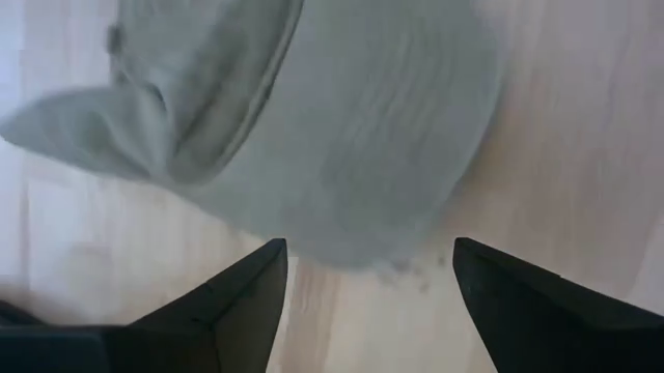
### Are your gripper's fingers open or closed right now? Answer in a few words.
Open, with a gap between them

### Check the distance from my fingertips to the point @ (310, 123). Roughly is fine.
About 3 inches.

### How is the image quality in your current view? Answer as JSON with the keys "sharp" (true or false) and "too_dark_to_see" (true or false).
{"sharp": false, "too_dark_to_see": false}

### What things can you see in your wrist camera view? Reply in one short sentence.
I can see a grey-green piece of fabric on a light wooden surface, with my two dark gripper fingers at the bottom.

